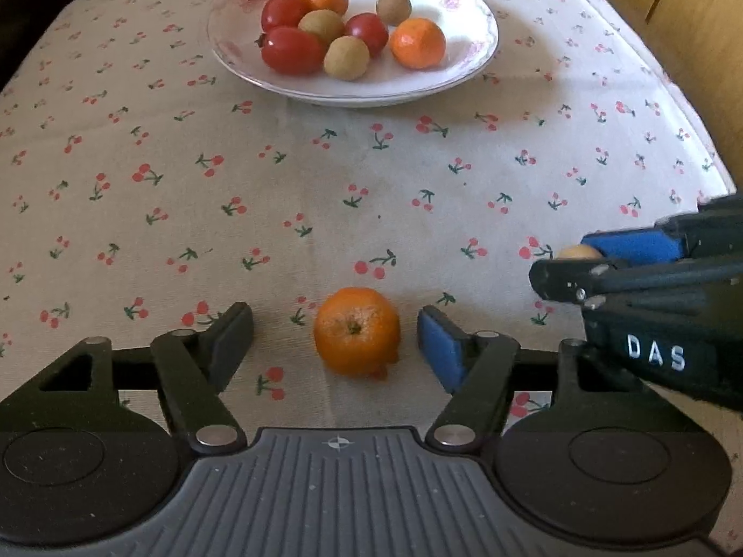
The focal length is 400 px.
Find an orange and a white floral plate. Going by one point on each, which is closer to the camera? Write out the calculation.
Orange: at (355, 331), depth ≈ 14.3 cm
White floral plate: at (469, 26), depth ≈ 23.8 cm
Compare the depths: 14.3 < 23.8
Answer: orange
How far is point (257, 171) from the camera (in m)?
0.204
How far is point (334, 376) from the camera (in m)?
0.155
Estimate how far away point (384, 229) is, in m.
0.188
